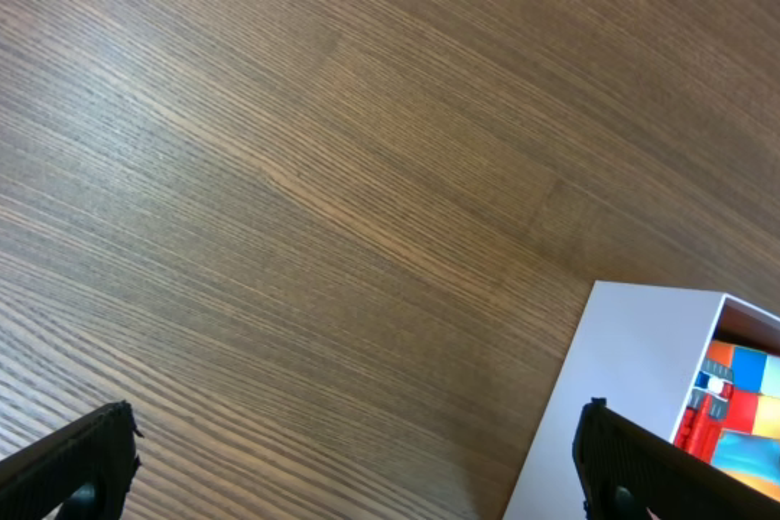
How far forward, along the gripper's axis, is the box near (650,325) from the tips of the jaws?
roughly 0.143 m

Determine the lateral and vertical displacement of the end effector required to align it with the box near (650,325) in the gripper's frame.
right by 0.161 m, down by 0.072 m

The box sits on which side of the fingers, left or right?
right

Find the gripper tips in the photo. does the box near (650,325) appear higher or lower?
higher

